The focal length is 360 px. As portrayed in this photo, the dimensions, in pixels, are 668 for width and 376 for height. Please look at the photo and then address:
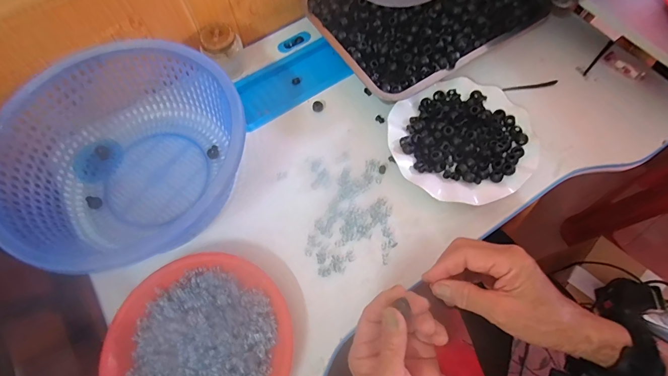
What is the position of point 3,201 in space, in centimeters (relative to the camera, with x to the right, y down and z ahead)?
(-34.9, 1.4, 37.6)

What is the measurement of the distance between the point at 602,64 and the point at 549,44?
0.077m

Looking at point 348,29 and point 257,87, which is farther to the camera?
point 257,87

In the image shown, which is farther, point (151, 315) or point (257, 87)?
point (257, 87)

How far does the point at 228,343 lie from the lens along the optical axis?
0.369 m

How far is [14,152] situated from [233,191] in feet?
0.806

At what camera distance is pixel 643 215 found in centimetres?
82.7

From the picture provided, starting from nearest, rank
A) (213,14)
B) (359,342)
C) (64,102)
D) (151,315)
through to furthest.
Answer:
1. (359,342)
2. (151,315)
3. (64,102)
4. (213,14)

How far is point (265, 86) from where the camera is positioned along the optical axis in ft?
1.807

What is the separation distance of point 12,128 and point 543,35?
0.718m

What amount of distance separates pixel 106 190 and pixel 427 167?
423mm

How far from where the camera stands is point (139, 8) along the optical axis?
44.0 cm

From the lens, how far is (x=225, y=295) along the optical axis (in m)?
0.395

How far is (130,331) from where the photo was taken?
15.30 inches

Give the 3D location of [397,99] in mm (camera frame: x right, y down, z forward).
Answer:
(82, -115, 462)

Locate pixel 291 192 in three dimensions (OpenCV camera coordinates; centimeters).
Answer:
(-5.5, 0.6, 46.2)

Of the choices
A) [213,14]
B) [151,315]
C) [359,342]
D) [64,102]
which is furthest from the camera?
[213,14]

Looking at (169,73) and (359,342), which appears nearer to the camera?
(359,342)

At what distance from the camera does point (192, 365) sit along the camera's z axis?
1.151 ft

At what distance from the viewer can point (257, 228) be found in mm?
438

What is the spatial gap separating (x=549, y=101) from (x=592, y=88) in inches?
2.63

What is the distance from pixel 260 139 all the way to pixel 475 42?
0.325m

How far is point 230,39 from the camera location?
49.7cm
